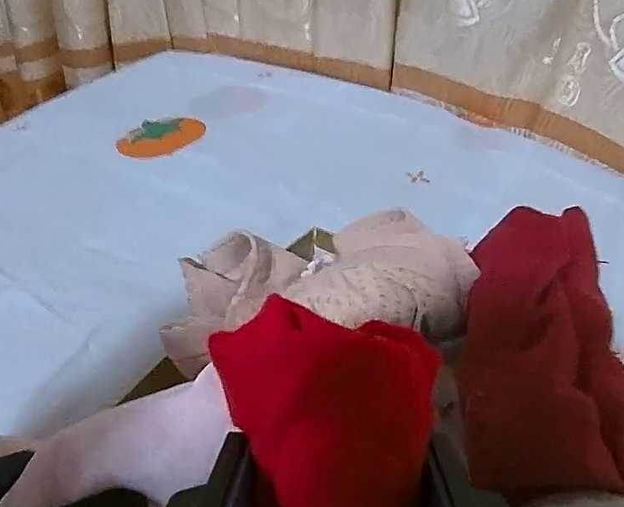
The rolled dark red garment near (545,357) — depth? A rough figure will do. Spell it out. six inches
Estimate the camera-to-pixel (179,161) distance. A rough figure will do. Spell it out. seventeen inches
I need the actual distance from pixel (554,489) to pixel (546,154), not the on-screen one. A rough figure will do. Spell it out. sixteen inches
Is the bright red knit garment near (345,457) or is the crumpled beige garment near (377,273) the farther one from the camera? the crumpled beige garment
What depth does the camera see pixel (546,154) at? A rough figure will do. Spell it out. eighteen inches
